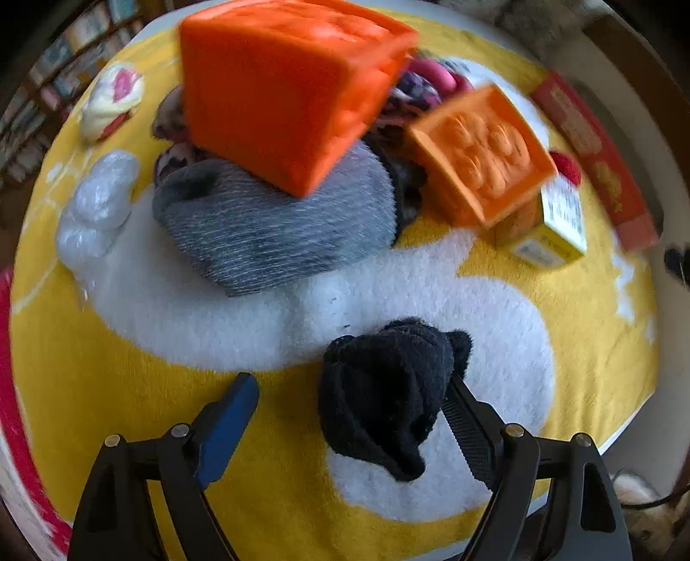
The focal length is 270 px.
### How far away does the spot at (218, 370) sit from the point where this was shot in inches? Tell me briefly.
Around 4.2 in.

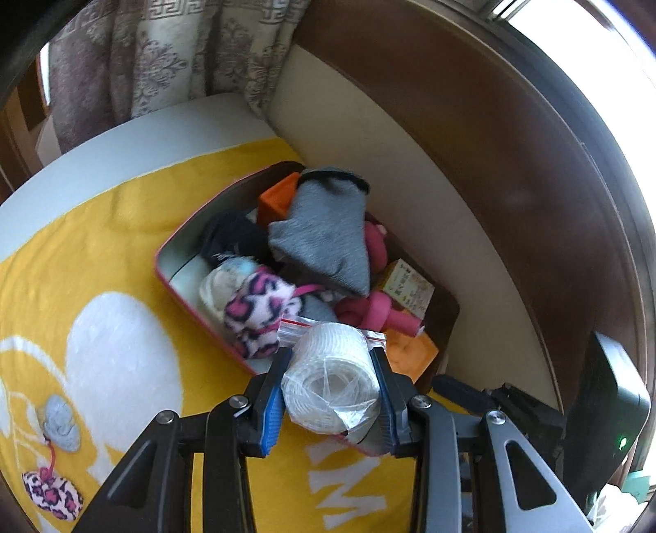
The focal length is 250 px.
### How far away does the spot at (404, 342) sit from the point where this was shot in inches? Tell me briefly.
Around 8.2 in.

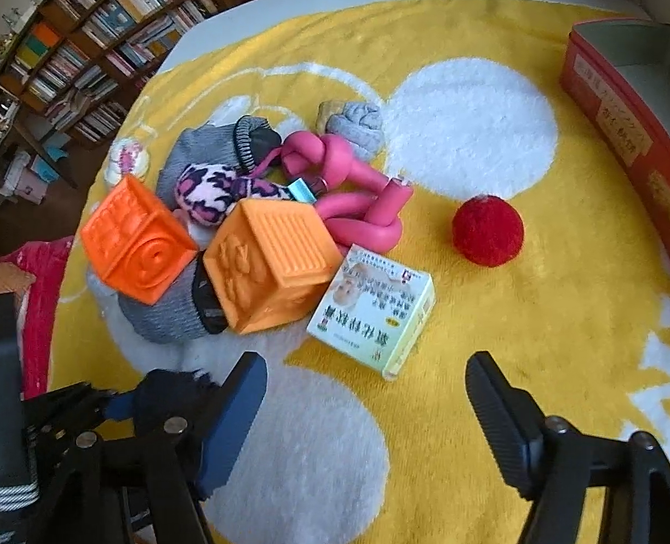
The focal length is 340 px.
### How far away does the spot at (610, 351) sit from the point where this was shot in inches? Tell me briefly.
Around 5.6 in.

